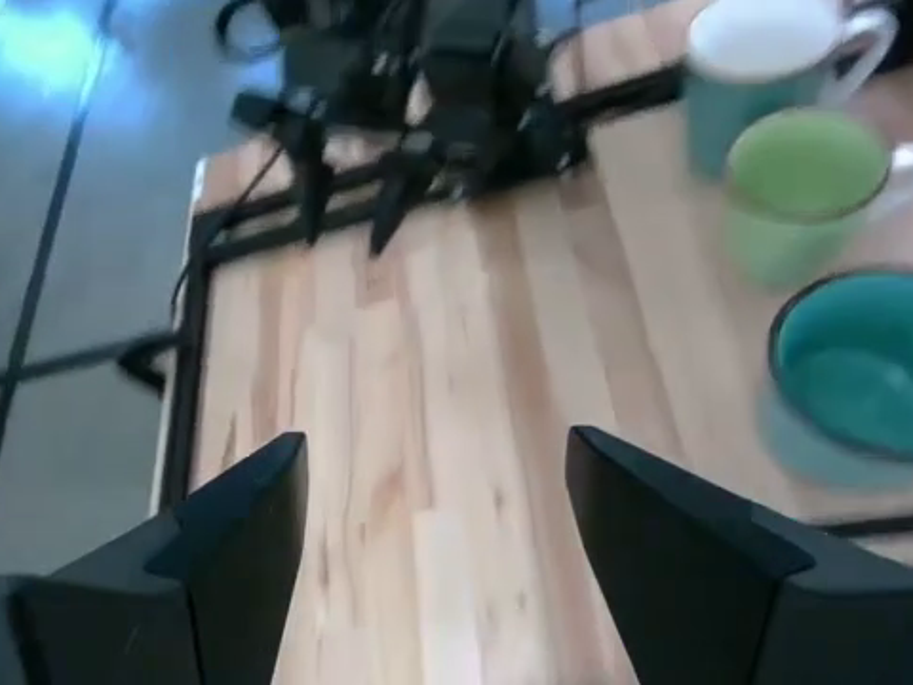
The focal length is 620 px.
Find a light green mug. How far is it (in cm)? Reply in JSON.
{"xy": [820, 177], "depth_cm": 37.7}
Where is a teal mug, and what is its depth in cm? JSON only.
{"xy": [765, 44], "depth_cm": 40.2}
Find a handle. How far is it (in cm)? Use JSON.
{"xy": [910, 177], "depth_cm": 36.9}
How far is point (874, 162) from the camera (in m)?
0.357
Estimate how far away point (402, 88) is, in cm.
40.7
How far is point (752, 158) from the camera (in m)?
0.390
